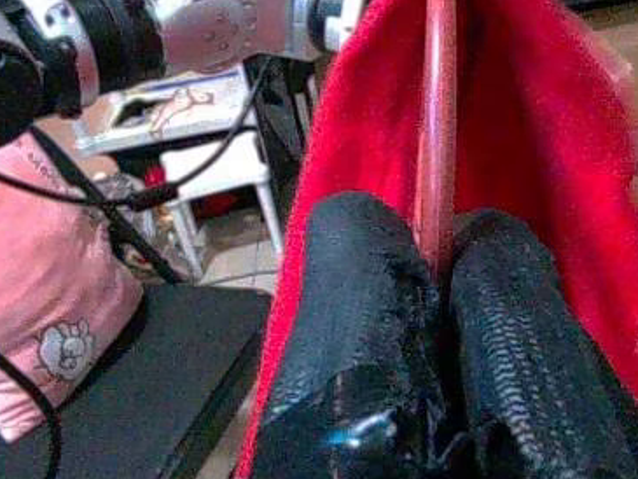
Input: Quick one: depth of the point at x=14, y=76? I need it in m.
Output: Approximately 0.348 metres.
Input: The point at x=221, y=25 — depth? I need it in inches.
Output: Approximately 17.0 inches.
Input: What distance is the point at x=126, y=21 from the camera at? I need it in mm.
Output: Approximately 392 millimetres.
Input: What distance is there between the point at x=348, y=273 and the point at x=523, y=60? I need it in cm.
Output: Approximately 7.8 centimetres.
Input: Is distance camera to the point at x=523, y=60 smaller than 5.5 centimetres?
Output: No.
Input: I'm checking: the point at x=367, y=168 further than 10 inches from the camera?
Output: No.
